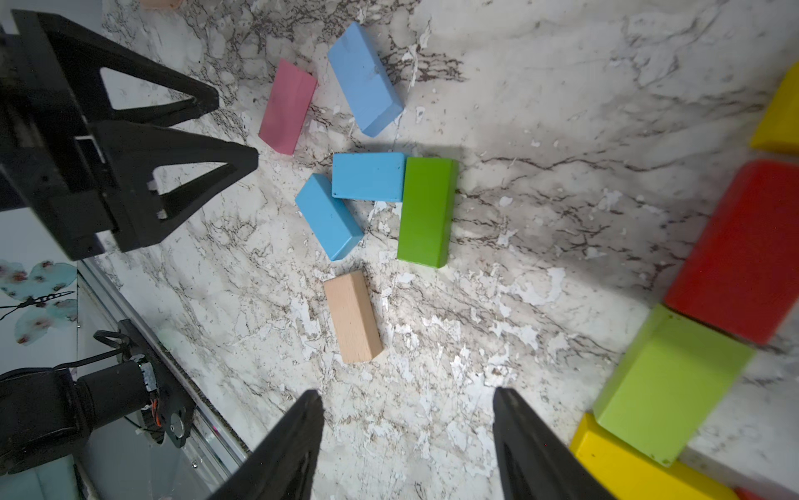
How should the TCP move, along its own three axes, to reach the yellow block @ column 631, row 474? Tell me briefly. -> Looks like 10.7 centimeters right, 5.9 centimeters down and 1.1 centimeters forward.
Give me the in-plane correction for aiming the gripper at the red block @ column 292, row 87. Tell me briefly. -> Adjust 8.4 centimeters left and 9.5 centimeters up.
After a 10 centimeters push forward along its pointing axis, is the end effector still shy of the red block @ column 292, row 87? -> Yep
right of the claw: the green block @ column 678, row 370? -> Yep
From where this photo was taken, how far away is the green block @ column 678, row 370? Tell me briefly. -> That's 12.0 centimeters.
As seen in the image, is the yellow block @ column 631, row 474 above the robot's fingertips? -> Nope.
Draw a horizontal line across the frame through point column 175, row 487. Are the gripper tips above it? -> Yep.
